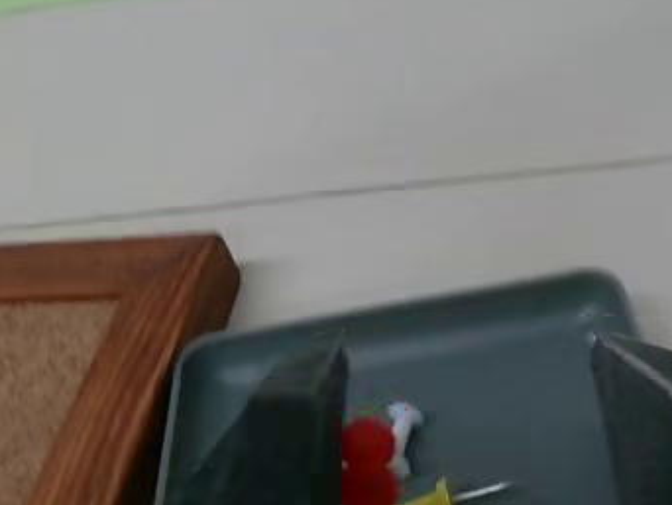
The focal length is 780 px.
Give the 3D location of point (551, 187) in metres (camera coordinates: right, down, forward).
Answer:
(0.058, -0.017, 0.205)

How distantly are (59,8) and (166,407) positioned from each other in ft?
0.81

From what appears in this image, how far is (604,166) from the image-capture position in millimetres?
206

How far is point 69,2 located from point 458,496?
292 millimetres

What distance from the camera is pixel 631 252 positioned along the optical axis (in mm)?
182

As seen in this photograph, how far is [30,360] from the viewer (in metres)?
0.18

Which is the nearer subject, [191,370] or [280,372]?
[280,372]

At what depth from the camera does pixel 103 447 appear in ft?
0.50

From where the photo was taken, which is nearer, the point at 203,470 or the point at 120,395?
the point at 203,470

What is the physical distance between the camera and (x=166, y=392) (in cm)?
16.4

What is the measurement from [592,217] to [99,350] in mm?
123

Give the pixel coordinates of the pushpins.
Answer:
(368, 468)

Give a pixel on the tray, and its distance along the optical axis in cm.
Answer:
(513, 333), 16.7 cm

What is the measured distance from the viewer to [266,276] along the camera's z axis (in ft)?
0.67

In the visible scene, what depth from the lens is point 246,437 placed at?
72 mm

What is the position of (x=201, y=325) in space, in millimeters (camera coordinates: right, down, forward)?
(-31, 17, 182)

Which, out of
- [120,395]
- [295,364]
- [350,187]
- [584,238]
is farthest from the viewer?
[350,187]

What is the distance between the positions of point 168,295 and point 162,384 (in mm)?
24

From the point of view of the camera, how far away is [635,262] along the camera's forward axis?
180 millimetres
